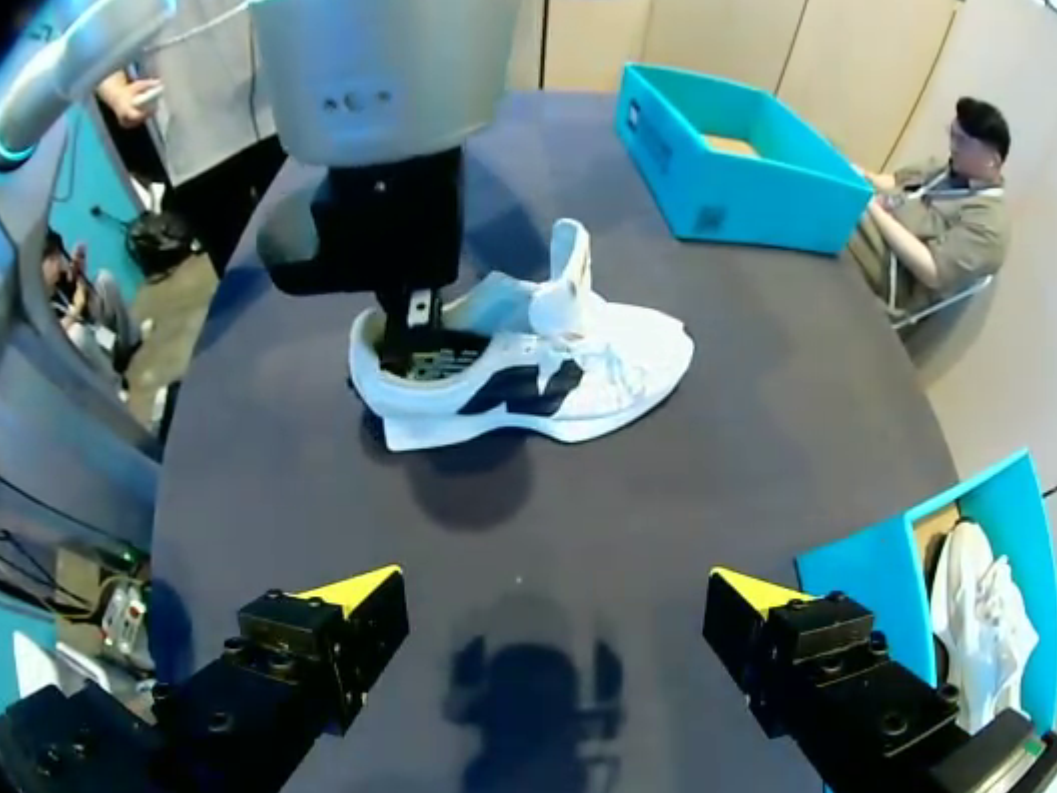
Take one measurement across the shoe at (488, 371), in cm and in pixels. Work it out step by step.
Actual size ≈ 23.2 cm
Edges: (383, 421), (629, 306)
Size in pixels = sqrt((629 - 383)^2 + (421 - 306)^2) = 272 px
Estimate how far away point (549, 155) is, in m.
0.583
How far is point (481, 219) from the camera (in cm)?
49.5
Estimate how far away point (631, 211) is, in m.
0.522
